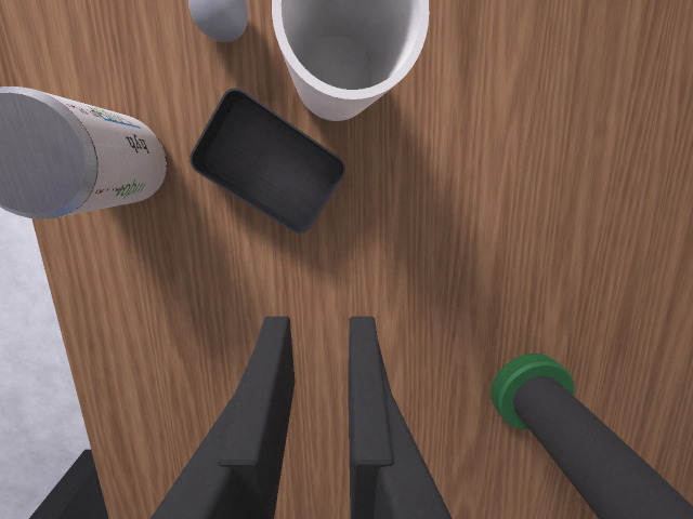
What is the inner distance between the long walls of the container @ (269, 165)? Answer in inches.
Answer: 2.8
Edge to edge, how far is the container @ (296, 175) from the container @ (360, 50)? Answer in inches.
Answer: 0.8
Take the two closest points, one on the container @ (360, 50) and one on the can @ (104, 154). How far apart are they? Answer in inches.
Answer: 4.8
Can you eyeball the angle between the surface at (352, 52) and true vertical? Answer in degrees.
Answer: 90
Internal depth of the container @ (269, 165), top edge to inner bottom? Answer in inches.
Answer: 1.3
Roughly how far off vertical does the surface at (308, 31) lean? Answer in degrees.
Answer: 2
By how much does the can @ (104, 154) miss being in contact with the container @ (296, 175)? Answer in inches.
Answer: 1.2
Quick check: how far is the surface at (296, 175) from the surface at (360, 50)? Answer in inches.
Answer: 4.7
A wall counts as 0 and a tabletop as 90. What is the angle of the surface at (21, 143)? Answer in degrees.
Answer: 90
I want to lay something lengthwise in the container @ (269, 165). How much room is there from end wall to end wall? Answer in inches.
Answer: 4.3
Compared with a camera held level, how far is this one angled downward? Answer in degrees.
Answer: 74
